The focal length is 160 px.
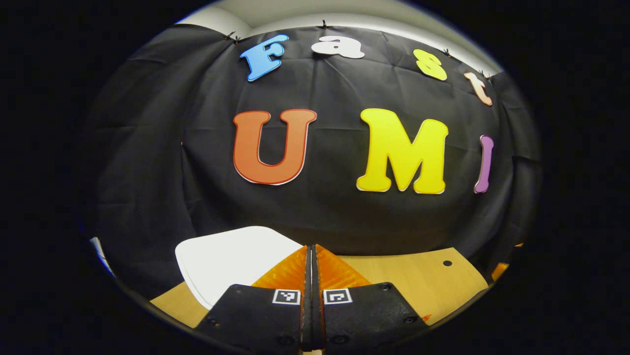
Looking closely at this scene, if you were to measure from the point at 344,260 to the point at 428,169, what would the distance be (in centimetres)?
48.0

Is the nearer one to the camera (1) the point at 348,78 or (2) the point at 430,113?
(2) the point at 430,113

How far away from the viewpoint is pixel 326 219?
491 millimetres

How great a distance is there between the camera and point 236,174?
515mm

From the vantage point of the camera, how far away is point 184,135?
0.505 meters

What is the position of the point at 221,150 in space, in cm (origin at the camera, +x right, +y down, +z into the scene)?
(-34.8, -13.4, 51.2)

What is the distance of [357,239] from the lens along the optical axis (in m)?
0.508

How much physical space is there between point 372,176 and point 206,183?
2.011ft

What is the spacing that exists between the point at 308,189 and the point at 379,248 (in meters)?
0.380

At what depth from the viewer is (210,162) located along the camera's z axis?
513 mm

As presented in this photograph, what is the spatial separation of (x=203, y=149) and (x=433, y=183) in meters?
0.857

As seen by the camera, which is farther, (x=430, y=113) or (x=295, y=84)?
(x=295, y=84)

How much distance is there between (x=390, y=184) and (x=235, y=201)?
0.536 m

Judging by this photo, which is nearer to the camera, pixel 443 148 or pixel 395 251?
pixel 443 148

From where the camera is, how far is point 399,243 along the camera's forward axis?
50.0 centimetres

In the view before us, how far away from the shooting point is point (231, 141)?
1.672 feet

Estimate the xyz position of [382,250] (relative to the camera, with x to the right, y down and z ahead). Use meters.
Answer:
(0.271, 0.304, 0.522)

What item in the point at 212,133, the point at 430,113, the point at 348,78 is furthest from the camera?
the point at 212,133

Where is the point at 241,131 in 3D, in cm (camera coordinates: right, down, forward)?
(-26.1, -20.7, 50.3)

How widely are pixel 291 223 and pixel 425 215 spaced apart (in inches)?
18.67

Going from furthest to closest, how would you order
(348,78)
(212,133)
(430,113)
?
(212,133)
(348,78)
(430,113)

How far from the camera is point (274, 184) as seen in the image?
49.6cm

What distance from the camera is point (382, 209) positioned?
46.1cm
